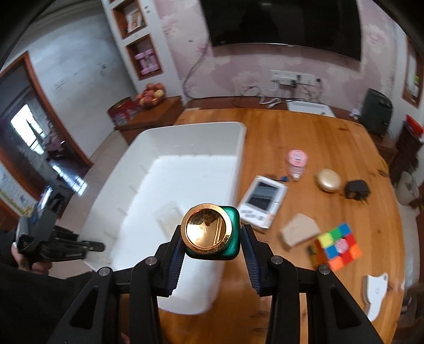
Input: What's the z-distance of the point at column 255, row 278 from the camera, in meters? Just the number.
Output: 0.070
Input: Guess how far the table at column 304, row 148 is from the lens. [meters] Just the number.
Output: 0.347
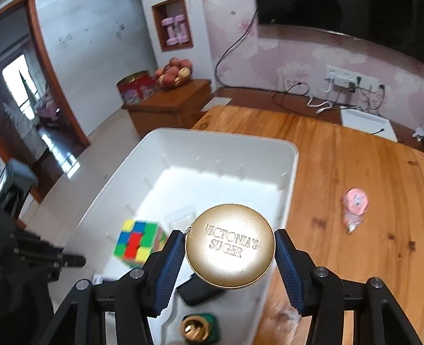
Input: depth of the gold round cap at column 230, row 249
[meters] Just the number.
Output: 0.103
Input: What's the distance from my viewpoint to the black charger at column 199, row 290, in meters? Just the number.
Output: 0.202
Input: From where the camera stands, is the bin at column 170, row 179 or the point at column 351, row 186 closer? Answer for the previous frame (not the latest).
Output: point at column 351, row 186
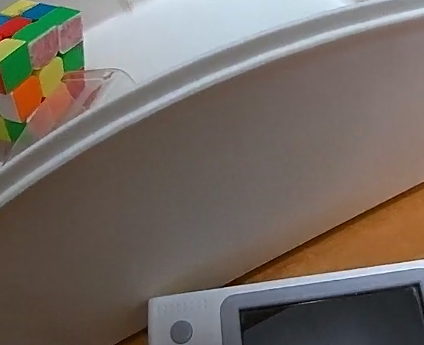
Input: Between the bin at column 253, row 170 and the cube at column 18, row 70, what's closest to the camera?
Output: bin
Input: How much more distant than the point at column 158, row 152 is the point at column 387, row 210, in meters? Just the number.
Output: 0.064
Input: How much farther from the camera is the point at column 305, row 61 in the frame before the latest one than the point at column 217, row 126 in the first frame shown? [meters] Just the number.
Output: 0.644
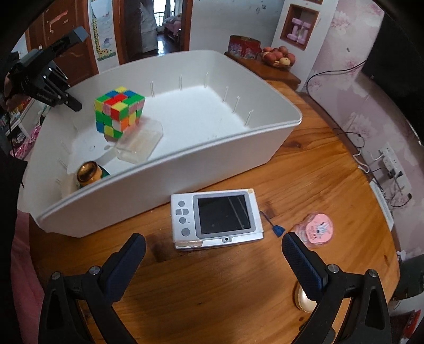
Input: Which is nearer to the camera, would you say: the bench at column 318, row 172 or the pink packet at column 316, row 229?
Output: pink packet
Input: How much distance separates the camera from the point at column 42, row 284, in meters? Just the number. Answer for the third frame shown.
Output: 0.084
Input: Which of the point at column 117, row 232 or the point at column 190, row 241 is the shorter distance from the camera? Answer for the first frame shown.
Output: point at column 190, row 241
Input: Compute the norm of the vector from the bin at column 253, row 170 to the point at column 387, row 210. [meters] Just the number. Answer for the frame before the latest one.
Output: 0.075
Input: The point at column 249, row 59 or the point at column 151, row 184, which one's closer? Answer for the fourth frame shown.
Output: point at column 151, row 184
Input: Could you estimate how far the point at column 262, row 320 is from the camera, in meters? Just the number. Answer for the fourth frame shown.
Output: 0.133
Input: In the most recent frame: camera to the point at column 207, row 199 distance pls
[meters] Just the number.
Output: 0.168
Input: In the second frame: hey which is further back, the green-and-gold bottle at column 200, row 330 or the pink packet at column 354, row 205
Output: pink packet
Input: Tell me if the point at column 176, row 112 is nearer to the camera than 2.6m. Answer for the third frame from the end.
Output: yep
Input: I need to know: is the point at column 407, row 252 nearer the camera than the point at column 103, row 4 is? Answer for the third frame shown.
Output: yep
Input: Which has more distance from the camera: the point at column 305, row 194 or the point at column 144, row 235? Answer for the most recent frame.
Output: point at column 305, row 194
